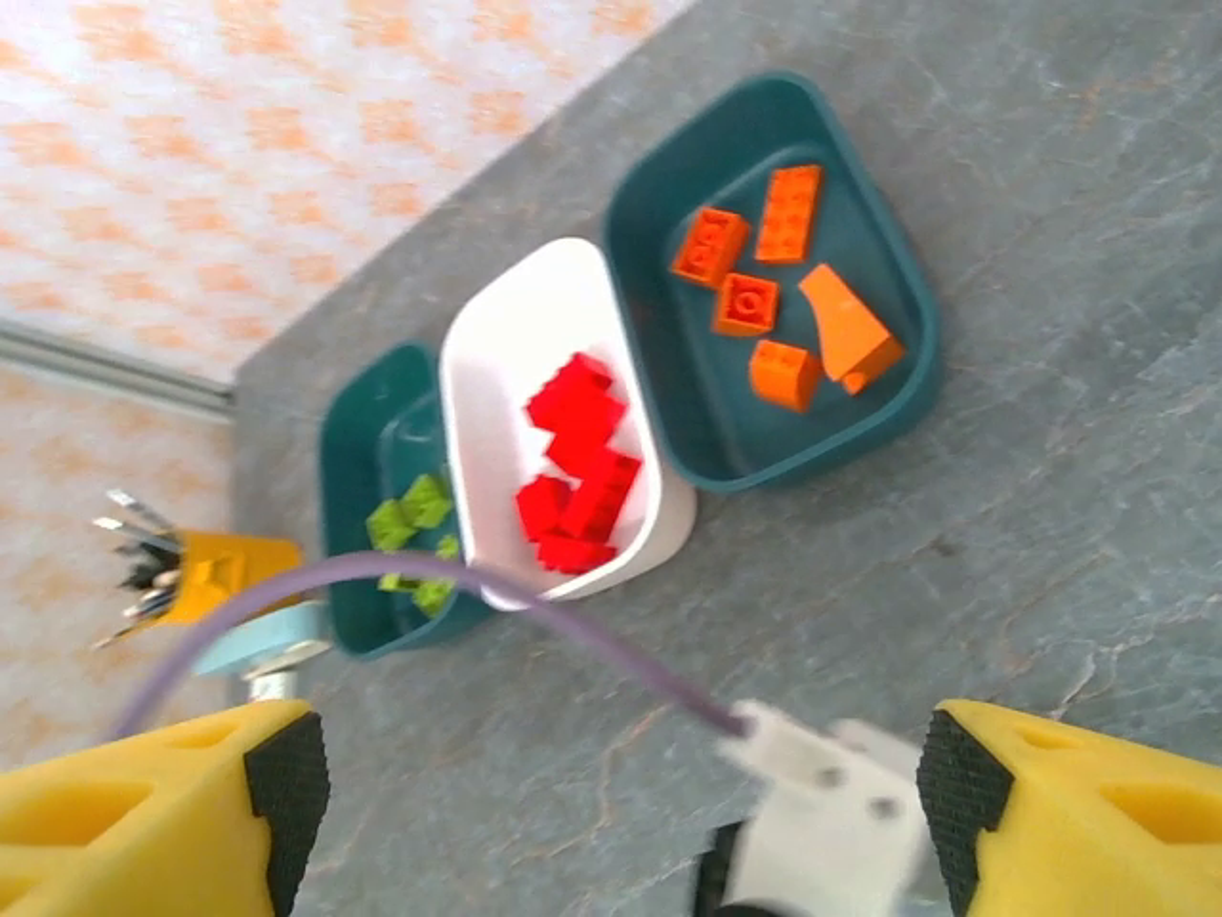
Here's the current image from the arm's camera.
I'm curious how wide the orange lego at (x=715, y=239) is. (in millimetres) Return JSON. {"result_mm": 37}
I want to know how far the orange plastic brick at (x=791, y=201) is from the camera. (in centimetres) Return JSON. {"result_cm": 48.0}
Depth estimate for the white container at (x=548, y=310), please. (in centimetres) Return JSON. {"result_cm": 59.0}
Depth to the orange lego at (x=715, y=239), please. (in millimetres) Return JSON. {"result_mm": 499}
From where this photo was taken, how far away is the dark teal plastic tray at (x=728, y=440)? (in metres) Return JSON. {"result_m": 0.480}
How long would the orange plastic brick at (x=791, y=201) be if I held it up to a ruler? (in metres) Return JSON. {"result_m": 0.065}
